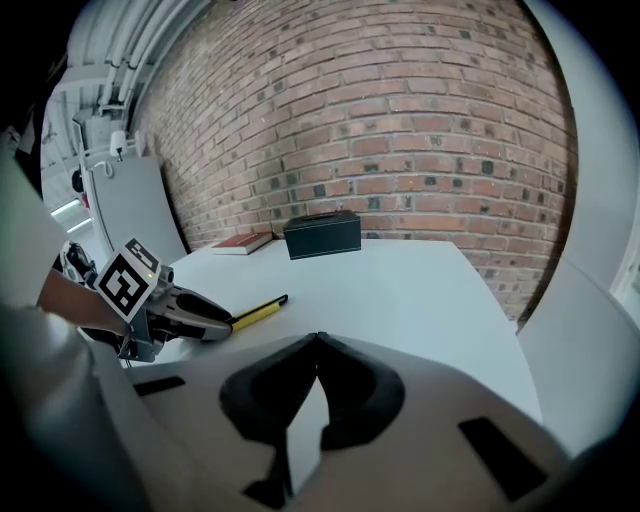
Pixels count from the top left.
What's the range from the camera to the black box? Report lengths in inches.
Looks like 15.0in.

